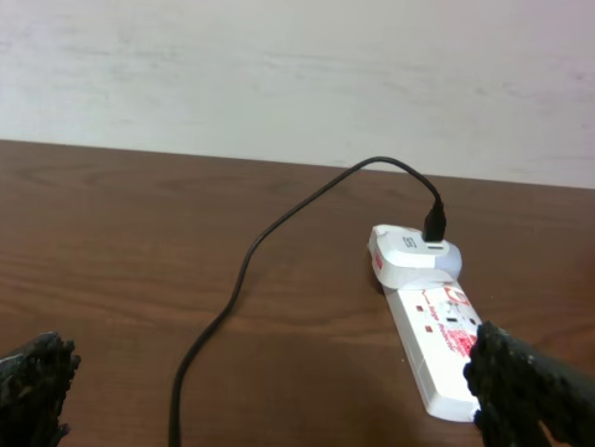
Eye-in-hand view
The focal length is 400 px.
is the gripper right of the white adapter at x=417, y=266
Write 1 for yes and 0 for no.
0
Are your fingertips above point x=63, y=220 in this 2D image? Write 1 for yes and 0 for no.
0.
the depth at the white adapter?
The range from the camera to the white adapter is 0.324 m.
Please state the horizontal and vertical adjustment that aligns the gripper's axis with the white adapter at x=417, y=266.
The sideways and vertical offset from the gripper's axis to the white adapter at x=417, y=266 is 0.125 m to the right and 0.096 m down.
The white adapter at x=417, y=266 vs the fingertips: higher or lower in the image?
In the image, the white adapter at x=417, y=266 appears higher than the fingertips.
